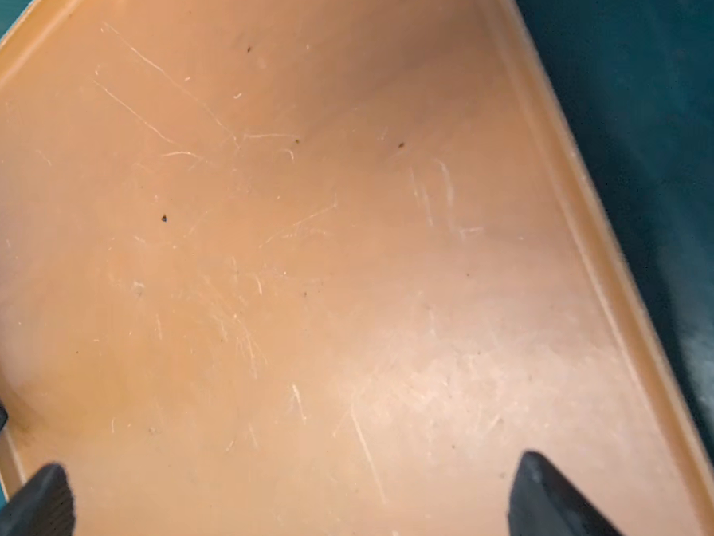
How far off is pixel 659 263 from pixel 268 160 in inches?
4.72

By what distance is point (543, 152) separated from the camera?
0.494 ft

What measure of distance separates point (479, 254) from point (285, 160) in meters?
0.072

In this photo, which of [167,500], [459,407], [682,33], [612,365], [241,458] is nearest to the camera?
[682,33]

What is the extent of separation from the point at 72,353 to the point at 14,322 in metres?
0.059

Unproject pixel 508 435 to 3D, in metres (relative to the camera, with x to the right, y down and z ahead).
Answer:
(0.043, 0.045, 0.178)

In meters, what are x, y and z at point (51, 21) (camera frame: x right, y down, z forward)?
(-0.147, -0.110, 0.227)

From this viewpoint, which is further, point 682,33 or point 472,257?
point 472,257

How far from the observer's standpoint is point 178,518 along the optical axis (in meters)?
0.274

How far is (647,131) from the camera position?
0.141 metres

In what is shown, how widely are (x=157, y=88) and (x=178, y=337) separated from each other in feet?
0.341

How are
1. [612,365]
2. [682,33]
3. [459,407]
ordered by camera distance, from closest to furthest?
1. [682,33]
2. [612,365]
3. [459,407]

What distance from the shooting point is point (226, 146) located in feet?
0.650

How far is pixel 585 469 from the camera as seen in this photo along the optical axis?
17.2cm

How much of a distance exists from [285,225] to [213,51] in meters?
0.067

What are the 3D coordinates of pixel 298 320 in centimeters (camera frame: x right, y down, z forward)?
(-2.3, 1.7, 20.5)

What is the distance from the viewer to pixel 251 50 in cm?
18.2

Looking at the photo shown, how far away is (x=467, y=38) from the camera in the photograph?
0.150 meters

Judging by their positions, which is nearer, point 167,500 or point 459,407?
point 459,407

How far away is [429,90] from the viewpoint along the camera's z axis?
0.158 m

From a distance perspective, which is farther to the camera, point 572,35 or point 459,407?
point 459,407

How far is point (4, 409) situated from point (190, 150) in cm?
24.6

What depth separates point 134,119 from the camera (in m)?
0.218
